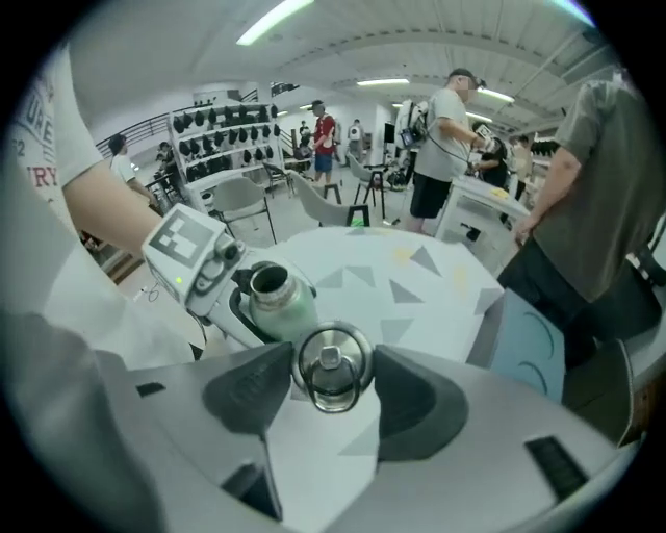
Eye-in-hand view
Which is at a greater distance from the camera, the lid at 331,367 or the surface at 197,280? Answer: the surface at 197,280
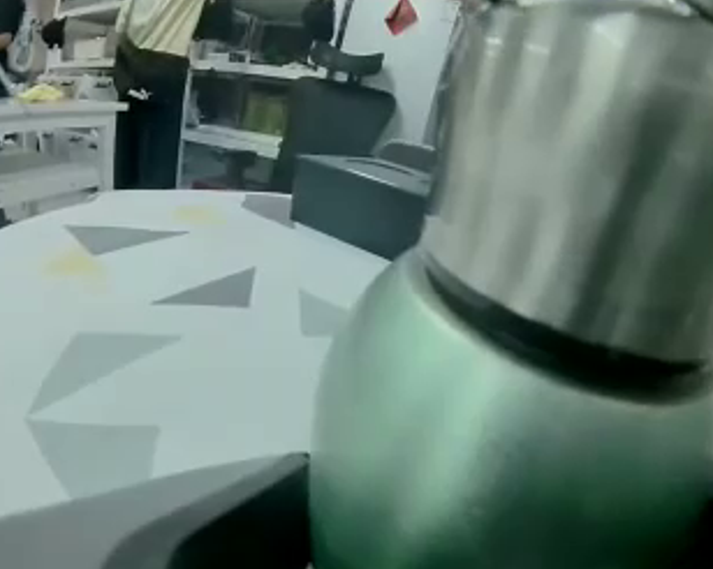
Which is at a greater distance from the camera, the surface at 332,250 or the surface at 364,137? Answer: the surface at 364,137
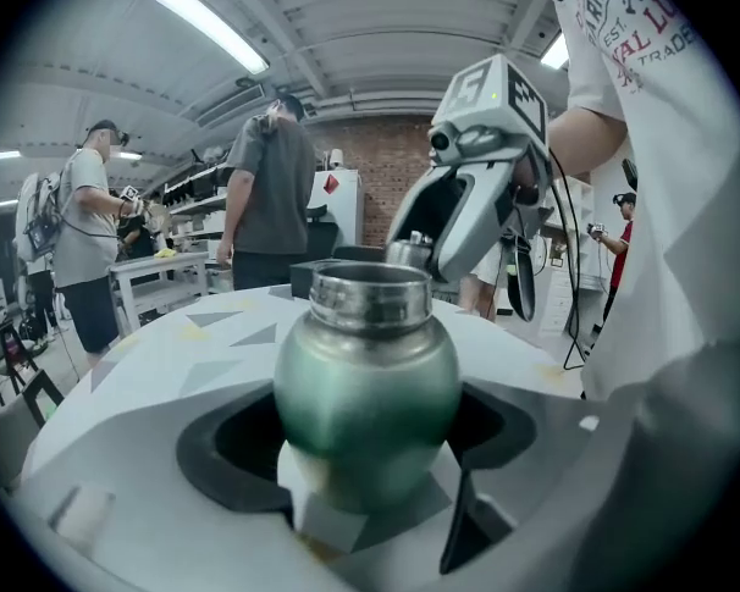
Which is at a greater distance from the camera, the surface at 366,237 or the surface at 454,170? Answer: the surface at 366,237
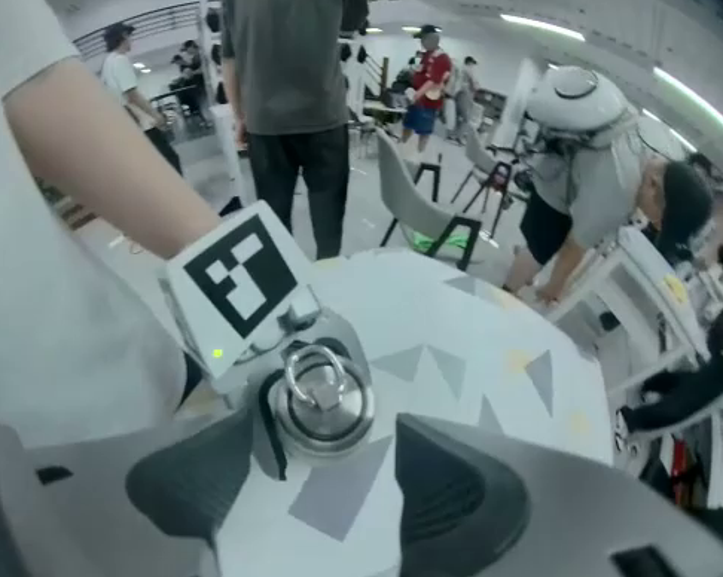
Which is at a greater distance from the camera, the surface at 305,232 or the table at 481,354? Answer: the surface at 305,232
